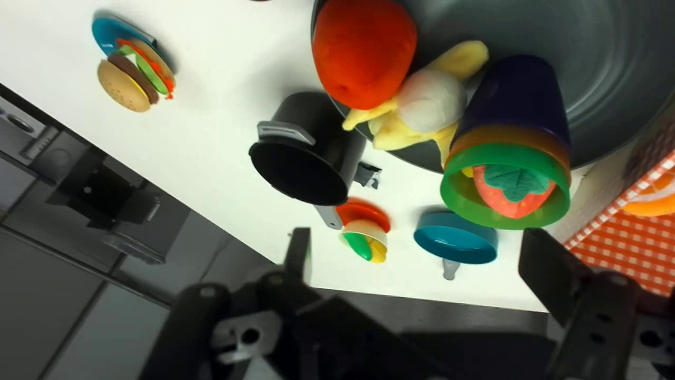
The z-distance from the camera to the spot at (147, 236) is 2234mm.
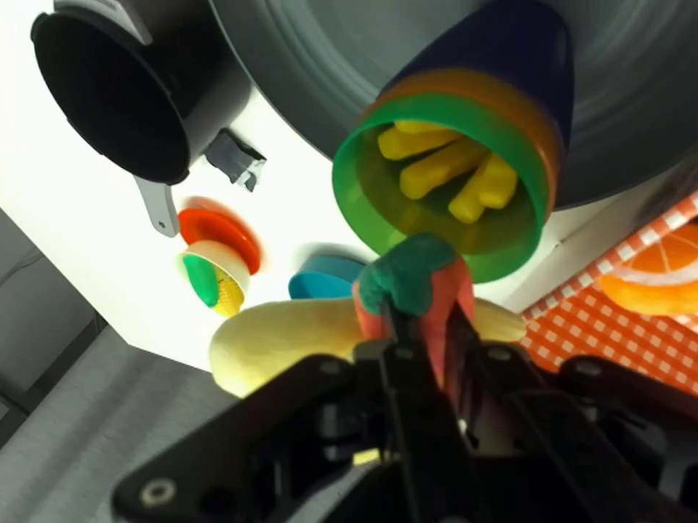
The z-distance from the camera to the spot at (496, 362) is 126mm.
